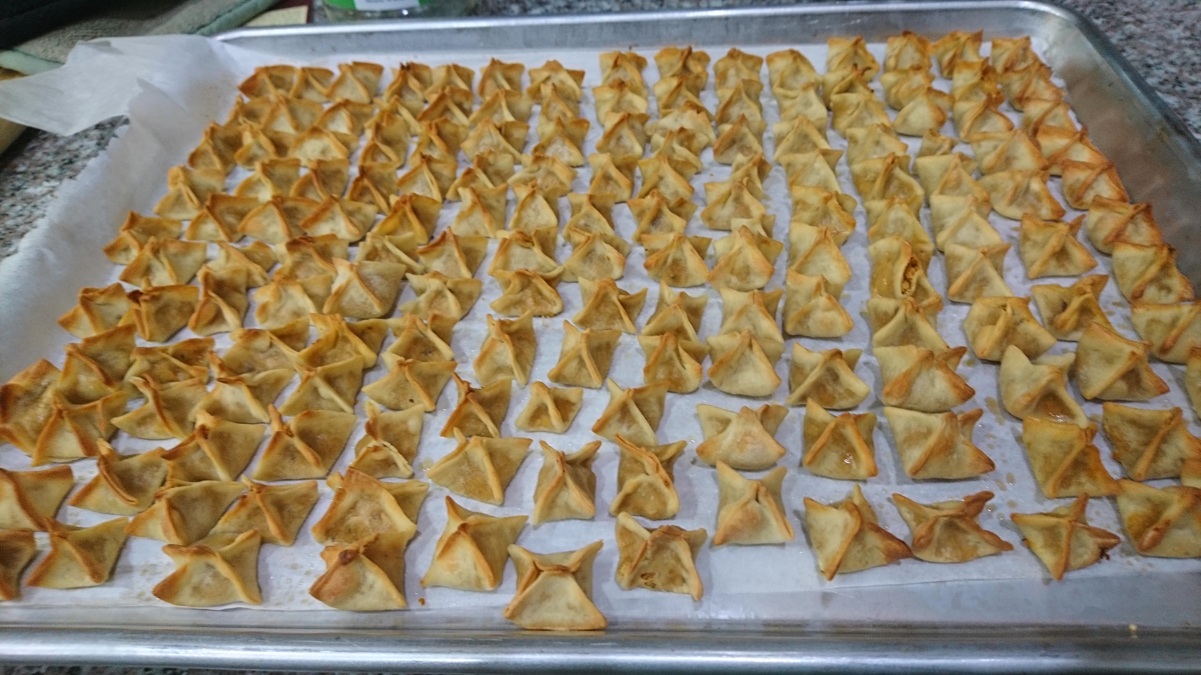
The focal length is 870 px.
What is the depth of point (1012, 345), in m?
0.383
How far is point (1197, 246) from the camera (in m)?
0.412
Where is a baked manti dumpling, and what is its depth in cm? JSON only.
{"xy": [949, 529], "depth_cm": 32.5}
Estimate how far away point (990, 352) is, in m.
0.388
